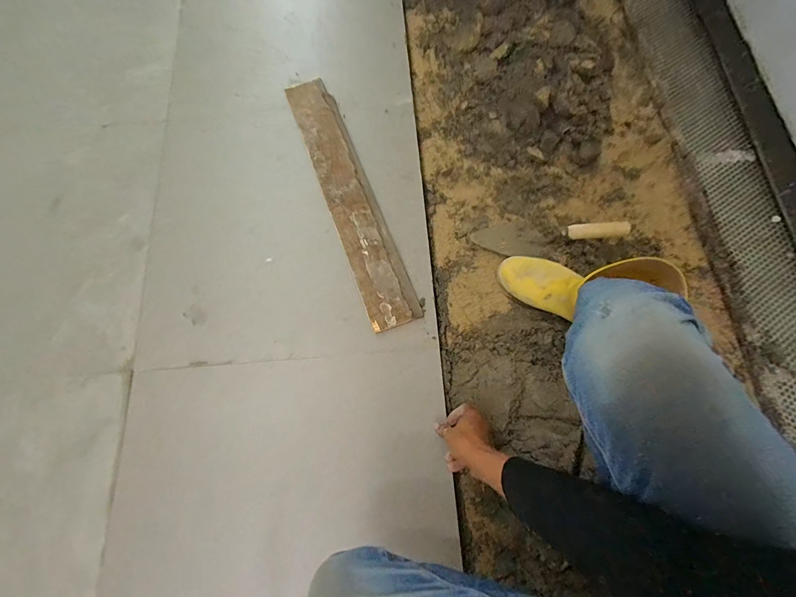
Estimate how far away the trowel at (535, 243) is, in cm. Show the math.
Opposite edges: (469, 237), (628, 235)
Actual size: about 34.5 cm
Apparent size = sqrt((628 - 469)^2 + (237 - 235)^2) = 159 px
Focal length: about 360 px
Depth = focal length * actual size / apparent size = 360 * 34.5 / 159 = 78.1 cm
